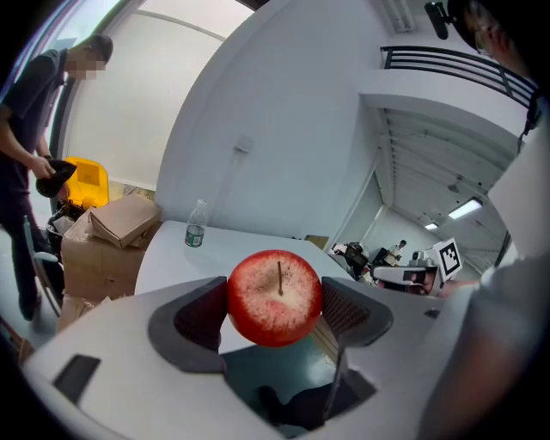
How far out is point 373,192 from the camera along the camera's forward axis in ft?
9.81

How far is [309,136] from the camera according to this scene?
84.3cm

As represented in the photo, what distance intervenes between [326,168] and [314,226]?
0.68m

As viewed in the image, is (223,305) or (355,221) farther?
(355,221)

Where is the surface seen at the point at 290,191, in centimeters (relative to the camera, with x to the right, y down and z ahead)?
(12.5, -21.4, 100.4)

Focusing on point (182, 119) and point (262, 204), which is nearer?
point (182, 119)

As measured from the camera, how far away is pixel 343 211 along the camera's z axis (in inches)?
71.42

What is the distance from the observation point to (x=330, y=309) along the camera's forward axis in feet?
0.23

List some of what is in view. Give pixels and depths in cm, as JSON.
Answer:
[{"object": "red apple", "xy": [276, 297], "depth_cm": 7.2}]

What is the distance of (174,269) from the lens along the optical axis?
34.8 cm

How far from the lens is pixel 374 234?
15.680ft

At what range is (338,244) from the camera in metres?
3.12

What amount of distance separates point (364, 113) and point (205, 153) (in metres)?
1.70

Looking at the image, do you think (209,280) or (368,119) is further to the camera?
(368,119)

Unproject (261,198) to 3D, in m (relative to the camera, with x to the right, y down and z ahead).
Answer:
(-0.092, -0.139, 0.880)

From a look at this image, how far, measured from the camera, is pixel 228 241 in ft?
2.11

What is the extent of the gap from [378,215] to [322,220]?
5.02 metres

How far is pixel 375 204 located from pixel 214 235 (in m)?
4.90
